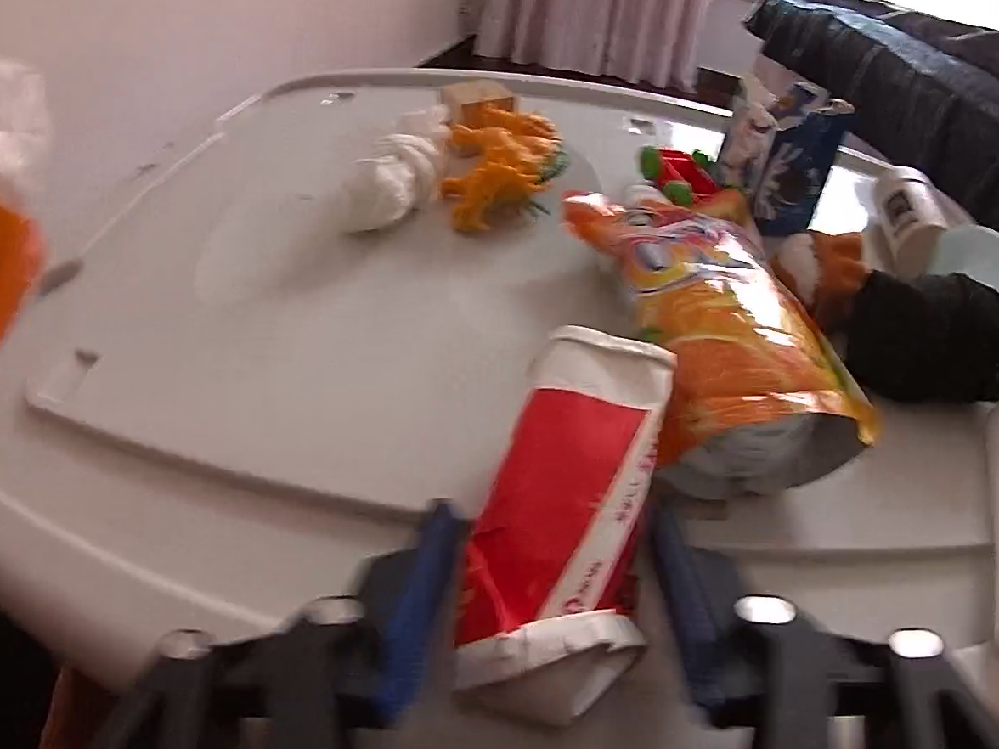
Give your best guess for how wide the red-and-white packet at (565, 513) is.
3.1 centimetres
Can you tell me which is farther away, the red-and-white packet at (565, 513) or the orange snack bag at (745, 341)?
the orange snack bag
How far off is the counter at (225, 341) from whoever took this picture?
15.6 centimetres
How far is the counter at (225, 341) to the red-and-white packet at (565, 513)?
13.6 centimetres
